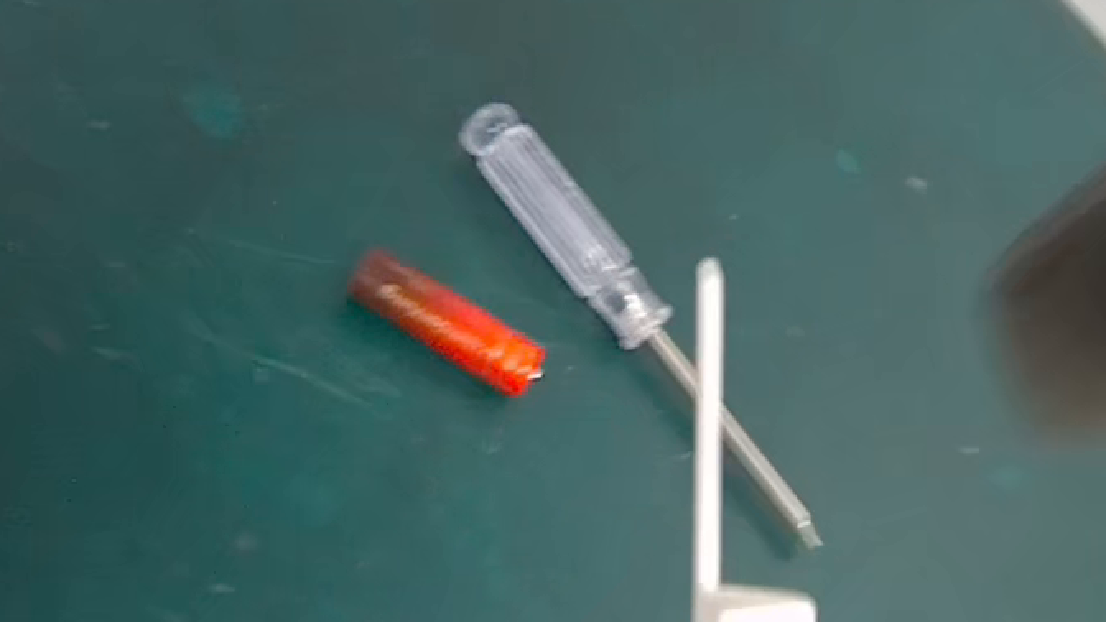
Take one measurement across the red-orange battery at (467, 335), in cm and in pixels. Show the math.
Real span ~ 5.0 cm
Edge pixels: (356, 267), (535, 378)
Span in the image = sqrt((535 - 356)**2 + (378 - 267)**2) = 211 px
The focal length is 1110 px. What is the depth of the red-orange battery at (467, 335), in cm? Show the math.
Depth = focal length * real span / span in the image = 1110 * 5.0 / 211 = 26.3 cm
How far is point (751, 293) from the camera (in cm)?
33.8
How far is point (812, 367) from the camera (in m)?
0.336
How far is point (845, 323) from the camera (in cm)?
35.2
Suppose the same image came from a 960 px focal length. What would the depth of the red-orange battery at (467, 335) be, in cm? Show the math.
Depth = focal length * real span / span in the image = 960 * 5.0 / 211 = 22.7 cm
